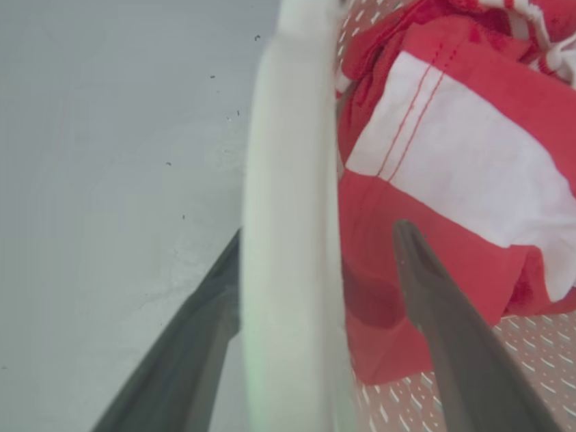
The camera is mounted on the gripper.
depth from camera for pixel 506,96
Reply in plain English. Measured from the camera, pixel 506,96 is 0.116 m away.
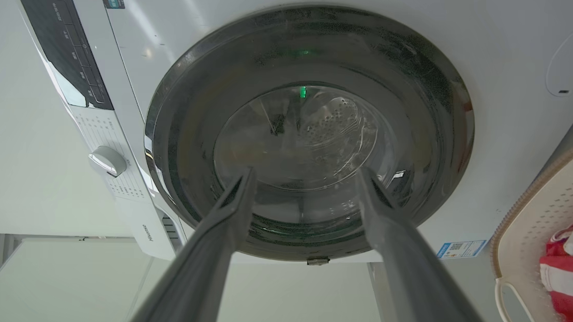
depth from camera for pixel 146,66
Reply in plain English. Measured from the camera, pixel 146,66 is 0.365 m away.
